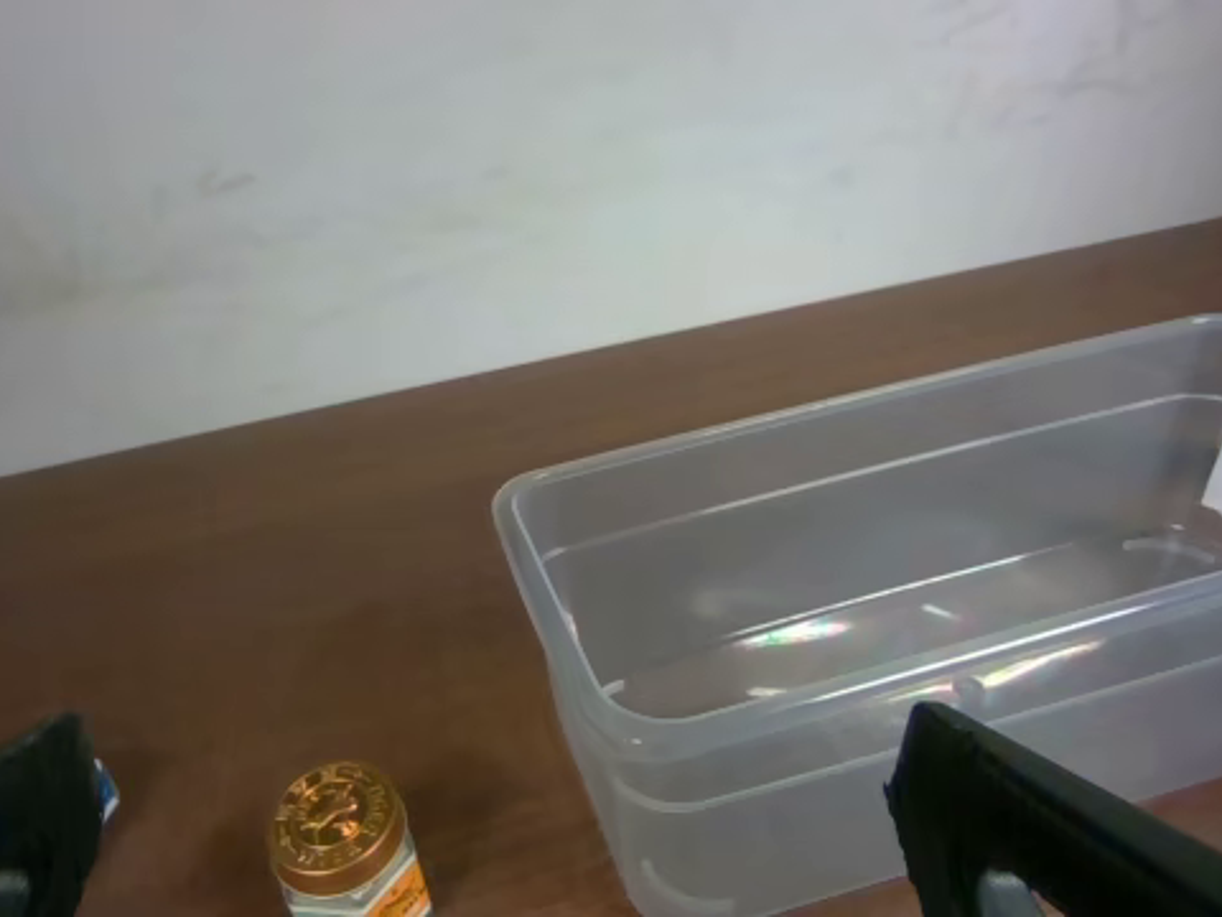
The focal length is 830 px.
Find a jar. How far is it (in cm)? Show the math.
Pixel: (344, 867)
Endpoints: (273, 868), (408, 830)
Size in the image = sqrt((408 - 273)^2 + (868 - 830)^2) = 140 px
Physical size ≈ 3.9 cm
Distance from the camera = focal length * physical size / size in the image = 830 * 3.9 / 140 = 23.1 cm
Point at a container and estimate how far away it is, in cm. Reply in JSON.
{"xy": [1001, 536], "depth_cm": 35.7}
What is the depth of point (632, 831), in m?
0.224
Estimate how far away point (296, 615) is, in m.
0.408
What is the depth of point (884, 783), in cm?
21.9
